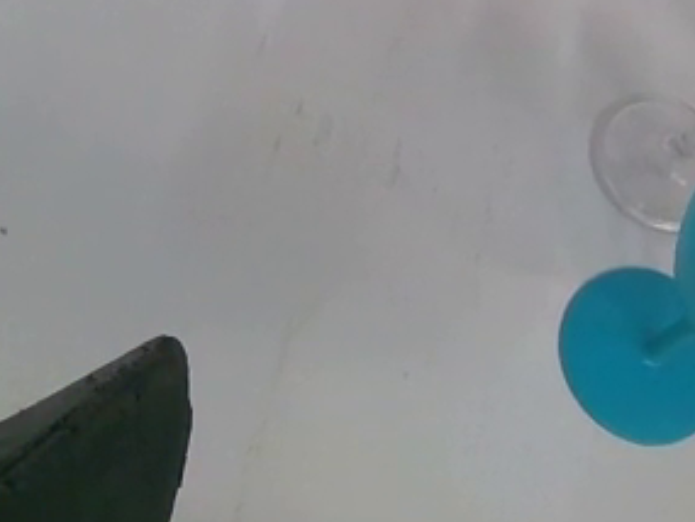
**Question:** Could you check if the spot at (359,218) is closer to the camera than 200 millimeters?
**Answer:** no

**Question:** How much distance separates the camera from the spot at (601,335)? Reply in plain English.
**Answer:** Looks like 378 millimeters.

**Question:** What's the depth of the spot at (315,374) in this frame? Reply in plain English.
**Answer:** Maybe 356 millimeters.

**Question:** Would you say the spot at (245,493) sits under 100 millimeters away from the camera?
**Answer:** no

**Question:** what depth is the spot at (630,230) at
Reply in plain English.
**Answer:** Roughly 399 millimeters.

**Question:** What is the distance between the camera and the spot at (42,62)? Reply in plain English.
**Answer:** It's roughly 385 millimeters from the lens.

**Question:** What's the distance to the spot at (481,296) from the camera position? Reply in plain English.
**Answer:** 378 millimeters.

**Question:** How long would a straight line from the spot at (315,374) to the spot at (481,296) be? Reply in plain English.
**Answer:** About 74 millimeters apart.

